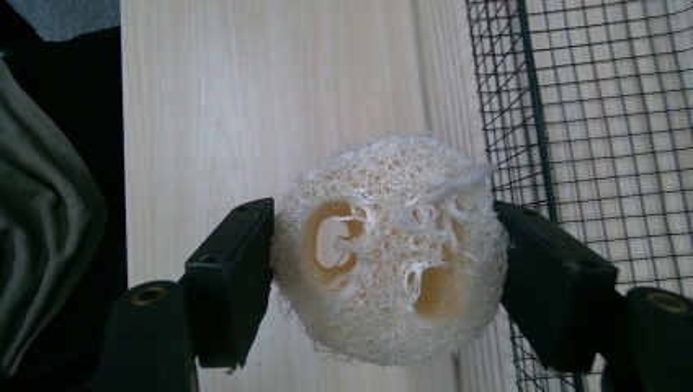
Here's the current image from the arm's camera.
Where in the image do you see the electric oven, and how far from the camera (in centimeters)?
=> I can't find the electric oven in this picture.
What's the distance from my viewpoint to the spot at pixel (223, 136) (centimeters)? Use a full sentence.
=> In camera coordinates, the spot at pixel (223, 136) has a depth of 24.3 cm.
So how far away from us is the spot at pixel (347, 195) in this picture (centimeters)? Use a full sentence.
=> The spot at pixel (347, 195) is at a depth of 8.4 cm.
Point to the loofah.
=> (388, 249)
